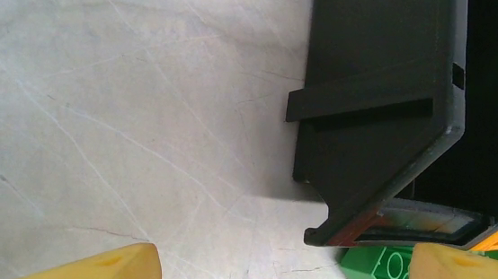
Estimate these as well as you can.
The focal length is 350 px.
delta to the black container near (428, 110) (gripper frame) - right 0.04 m, up 0.03 m and forward 0.03 m
